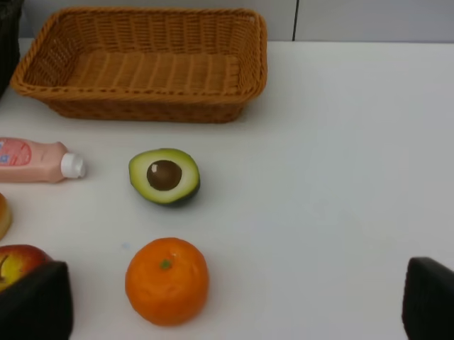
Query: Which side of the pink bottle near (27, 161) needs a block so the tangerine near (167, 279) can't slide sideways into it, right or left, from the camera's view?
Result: right
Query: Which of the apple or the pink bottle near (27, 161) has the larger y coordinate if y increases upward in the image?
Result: the pink bottle
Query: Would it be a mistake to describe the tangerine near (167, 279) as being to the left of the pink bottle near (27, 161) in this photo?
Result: yes
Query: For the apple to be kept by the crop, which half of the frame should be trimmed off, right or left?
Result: right
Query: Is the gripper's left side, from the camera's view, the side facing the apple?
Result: yes
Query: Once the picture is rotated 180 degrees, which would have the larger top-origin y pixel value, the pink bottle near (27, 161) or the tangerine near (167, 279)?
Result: the pink bottle
